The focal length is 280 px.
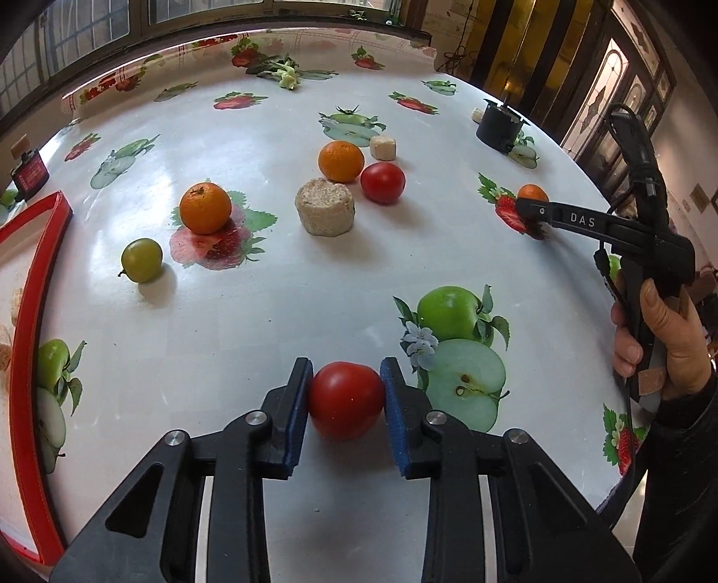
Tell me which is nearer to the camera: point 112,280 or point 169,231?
point 112,280

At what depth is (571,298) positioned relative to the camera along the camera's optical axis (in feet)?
0.60

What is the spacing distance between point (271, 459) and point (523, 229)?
0.27 metres

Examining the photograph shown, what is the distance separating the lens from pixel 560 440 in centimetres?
12.0

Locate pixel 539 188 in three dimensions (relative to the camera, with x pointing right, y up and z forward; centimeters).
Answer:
(19.6, 10.6, 21.3)

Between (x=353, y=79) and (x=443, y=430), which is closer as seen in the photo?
(x=443, y=430)

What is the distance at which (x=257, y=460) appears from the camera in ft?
0.21

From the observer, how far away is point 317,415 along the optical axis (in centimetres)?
10.1

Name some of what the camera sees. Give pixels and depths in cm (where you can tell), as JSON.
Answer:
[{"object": "small green fruit", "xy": [142, 260], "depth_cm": 12.8}, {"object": "red tomato", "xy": [346, 401], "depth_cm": 9.8}, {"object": "small dark jar", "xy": [28, 173]}, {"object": "large cork-like block", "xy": [325, 212], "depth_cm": 15.6}, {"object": "red-rimmed tray", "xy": [27, 323]}]

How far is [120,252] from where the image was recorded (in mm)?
148

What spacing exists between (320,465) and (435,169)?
0.26m

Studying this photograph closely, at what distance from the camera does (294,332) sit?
0.458 ft

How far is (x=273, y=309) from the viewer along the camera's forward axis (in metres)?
0.14

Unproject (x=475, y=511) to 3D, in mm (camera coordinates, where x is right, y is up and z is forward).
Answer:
(28, -47, 41)

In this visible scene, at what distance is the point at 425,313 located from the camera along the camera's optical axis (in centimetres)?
15.6

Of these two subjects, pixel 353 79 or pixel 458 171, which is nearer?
pixel 458 171

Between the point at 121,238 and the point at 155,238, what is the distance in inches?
1.36

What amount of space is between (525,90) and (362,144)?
4.518 ft
